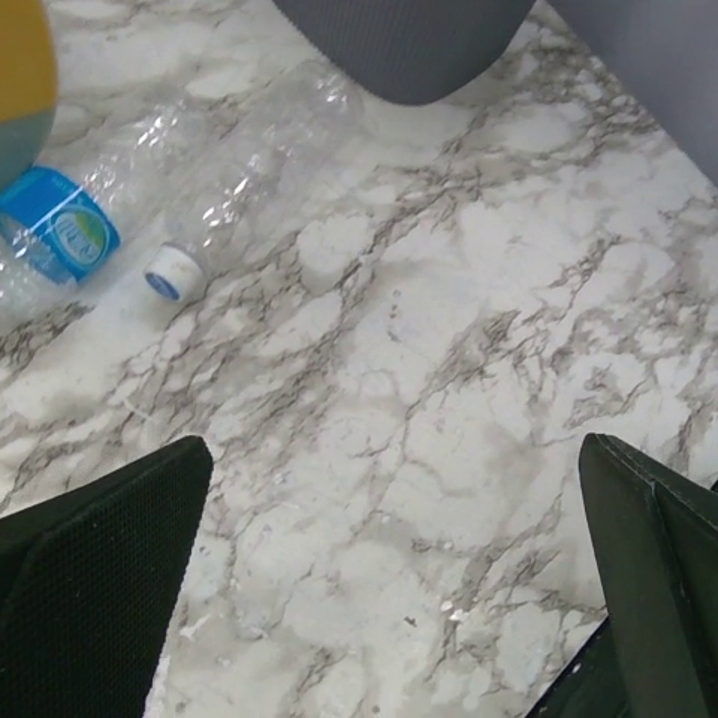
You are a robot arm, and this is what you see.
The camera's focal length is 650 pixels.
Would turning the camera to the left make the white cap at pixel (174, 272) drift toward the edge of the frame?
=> No.
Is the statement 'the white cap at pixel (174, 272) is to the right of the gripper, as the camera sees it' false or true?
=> False.
